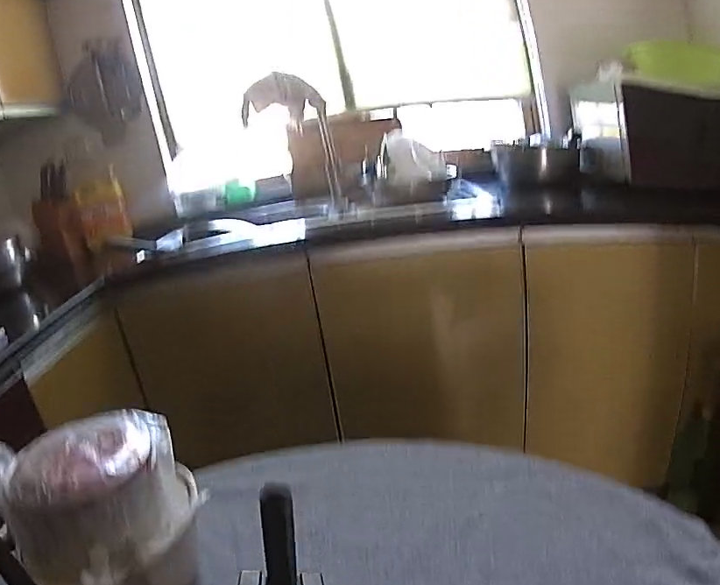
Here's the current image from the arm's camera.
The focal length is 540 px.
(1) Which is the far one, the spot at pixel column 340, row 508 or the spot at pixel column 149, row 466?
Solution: spot at pixel column 340, row 508
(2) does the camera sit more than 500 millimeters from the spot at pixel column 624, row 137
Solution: yes
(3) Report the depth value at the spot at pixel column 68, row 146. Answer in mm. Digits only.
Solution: 1460
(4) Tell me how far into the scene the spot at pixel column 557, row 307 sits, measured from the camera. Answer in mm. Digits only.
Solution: 1049
